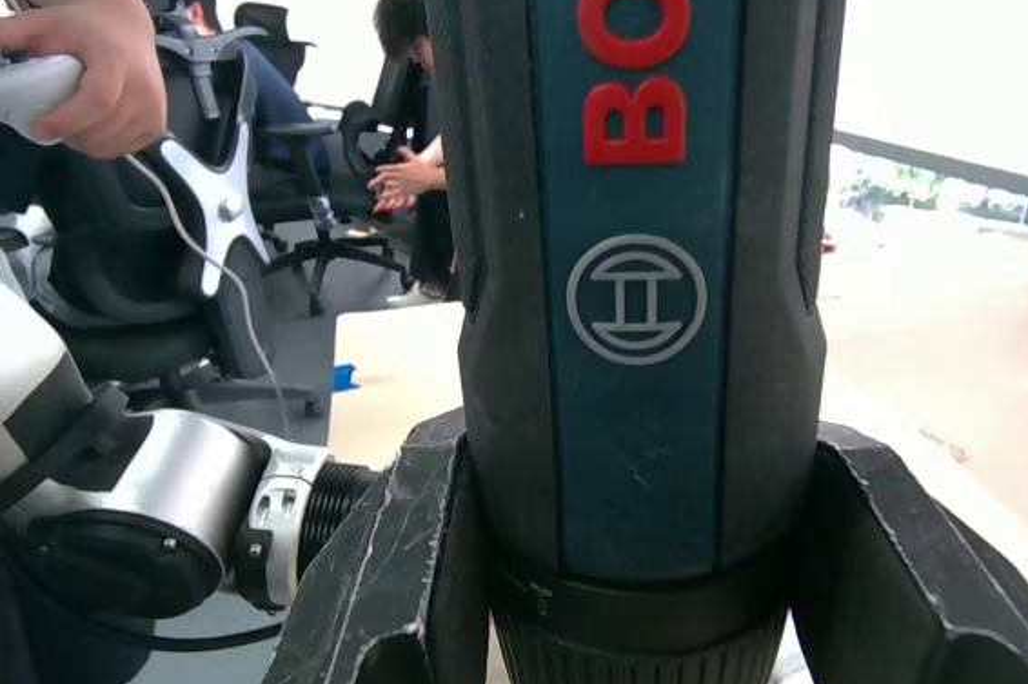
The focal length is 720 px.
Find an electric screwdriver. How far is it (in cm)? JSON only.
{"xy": [640, 71], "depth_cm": 5.6}
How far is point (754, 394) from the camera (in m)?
0.06
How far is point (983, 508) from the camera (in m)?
0.41
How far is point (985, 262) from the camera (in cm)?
80.3
